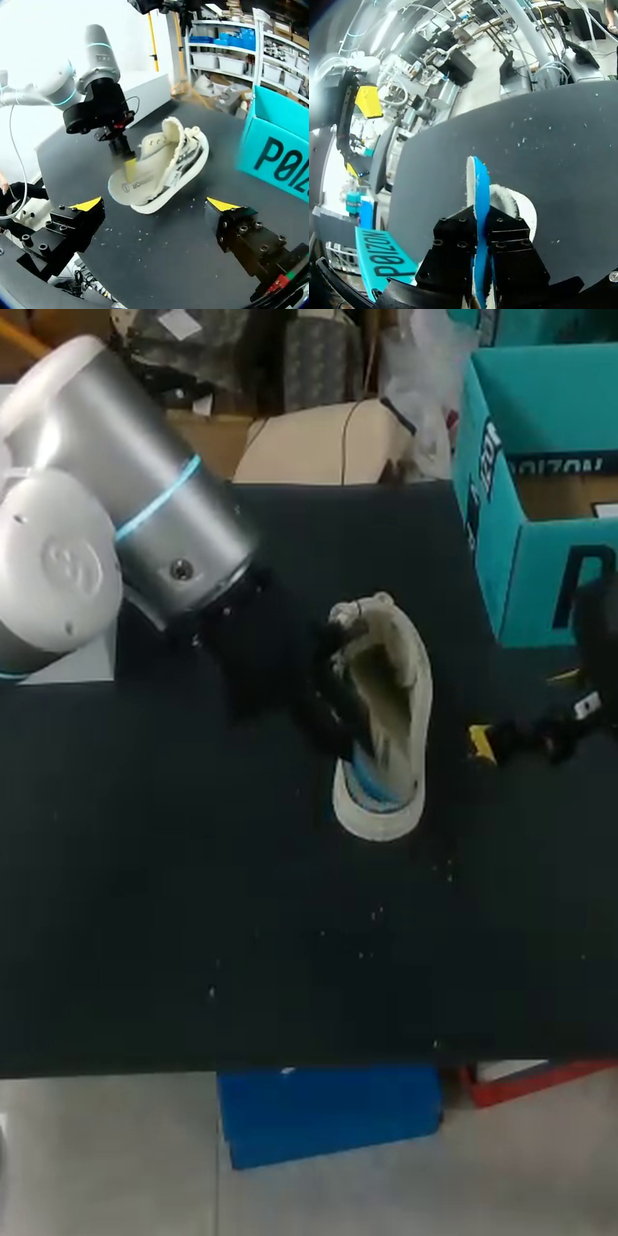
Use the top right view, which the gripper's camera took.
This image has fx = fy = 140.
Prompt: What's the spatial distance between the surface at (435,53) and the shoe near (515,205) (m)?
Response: About 2.434 m.

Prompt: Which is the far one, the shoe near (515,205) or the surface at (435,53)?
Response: The surface at (435,53).

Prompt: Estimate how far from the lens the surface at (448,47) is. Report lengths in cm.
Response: About 316.8 cm.

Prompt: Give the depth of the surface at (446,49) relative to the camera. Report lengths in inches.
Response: About 126.3 in.

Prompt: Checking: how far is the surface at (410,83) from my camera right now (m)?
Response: About 1.759 m.

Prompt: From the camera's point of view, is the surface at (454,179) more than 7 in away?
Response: Yes.

